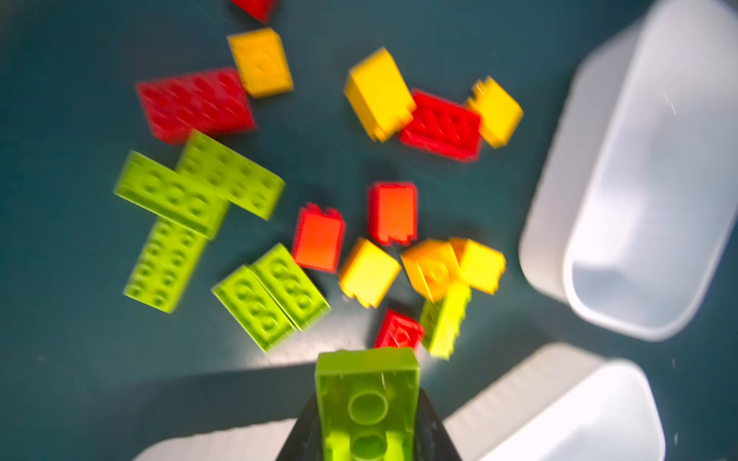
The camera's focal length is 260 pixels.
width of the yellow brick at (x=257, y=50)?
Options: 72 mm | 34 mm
34 mm
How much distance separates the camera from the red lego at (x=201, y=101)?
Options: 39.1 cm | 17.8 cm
17.8 cm
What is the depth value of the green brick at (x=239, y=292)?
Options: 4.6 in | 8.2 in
8.2 in
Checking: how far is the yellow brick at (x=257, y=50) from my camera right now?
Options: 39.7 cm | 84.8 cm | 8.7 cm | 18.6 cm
18.6 cm
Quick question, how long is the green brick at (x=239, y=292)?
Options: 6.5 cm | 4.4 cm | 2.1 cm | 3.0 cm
6.5 cm
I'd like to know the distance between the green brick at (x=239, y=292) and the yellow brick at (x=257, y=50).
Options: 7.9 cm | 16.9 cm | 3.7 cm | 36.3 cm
16.9 cm
